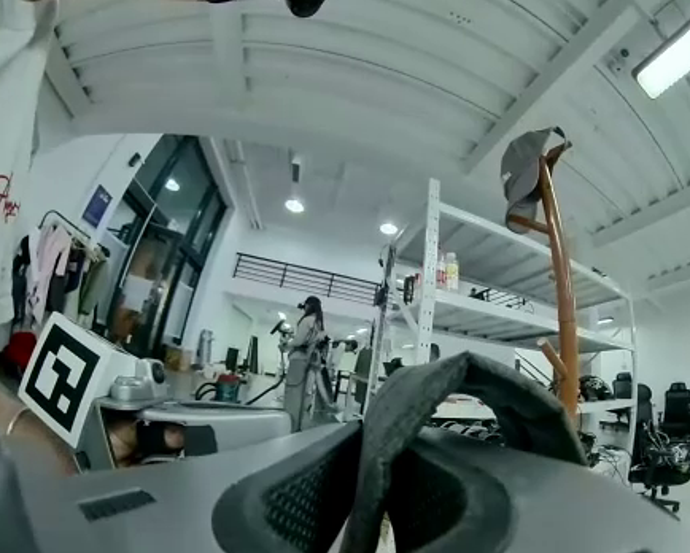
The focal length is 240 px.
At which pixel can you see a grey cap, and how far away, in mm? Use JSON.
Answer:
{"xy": [531, 164], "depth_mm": 403}

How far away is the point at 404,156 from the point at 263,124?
108.9 cm

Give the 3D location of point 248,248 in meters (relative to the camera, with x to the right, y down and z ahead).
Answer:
(-2.576, -0.767, 6.299)

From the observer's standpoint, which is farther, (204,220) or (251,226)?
(251,226)

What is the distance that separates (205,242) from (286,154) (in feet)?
9.409

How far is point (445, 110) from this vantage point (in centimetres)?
149.0

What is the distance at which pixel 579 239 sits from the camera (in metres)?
2.033

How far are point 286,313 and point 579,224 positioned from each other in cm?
588.1

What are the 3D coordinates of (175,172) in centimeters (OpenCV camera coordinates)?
(-310.6, -194.4, 385.7)

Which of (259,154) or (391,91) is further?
(259,154)

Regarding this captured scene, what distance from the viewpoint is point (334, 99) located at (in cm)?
160.7

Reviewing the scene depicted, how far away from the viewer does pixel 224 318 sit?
586.7cm

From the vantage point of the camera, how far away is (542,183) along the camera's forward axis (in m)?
0.408

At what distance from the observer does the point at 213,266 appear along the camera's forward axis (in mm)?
5473

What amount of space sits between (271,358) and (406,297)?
17.393ft

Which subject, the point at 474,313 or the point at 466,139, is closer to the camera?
the point at 474,313

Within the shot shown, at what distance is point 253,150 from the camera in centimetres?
445.4

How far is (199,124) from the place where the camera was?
5.400ft
